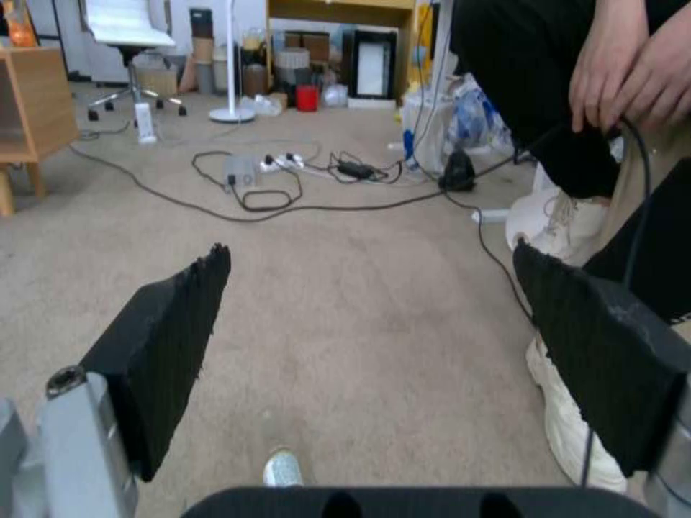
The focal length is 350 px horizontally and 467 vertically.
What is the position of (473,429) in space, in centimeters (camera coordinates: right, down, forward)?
(21.8, 22.3, 60.2)

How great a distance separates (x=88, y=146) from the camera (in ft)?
5.967

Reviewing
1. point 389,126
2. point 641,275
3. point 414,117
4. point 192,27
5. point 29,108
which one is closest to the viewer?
point 641,275

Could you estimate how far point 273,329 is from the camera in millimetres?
794

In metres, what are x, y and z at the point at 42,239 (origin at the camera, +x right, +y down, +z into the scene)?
(-0.912, -0.036, 1.047)

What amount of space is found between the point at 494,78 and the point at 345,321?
19.57 inches

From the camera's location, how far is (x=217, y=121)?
7.901 ft

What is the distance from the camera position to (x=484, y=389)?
0.678 m

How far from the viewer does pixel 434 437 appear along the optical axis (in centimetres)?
58.6

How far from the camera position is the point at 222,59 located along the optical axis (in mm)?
3274

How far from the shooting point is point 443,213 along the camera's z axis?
138.6 centimetres

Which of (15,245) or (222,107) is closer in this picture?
(15,245)

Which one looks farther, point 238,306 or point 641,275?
point 238,306

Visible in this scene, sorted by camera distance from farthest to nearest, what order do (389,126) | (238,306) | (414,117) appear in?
(389,126) > (414,117) > (238,306)

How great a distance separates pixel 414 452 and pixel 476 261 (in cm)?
64.3

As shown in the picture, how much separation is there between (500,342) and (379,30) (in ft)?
10.626

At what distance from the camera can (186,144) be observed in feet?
6.413

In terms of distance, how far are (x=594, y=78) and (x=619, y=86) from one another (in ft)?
0.117

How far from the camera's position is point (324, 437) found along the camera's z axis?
582 mm

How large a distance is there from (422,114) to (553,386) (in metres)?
1.261

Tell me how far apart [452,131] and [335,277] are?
1351mm

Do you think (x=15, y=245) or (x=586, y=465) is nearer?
(x=586, y=465)

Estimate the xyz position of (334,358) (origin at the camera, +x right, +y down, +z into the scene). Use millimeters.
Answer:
(-25, 159, 728)
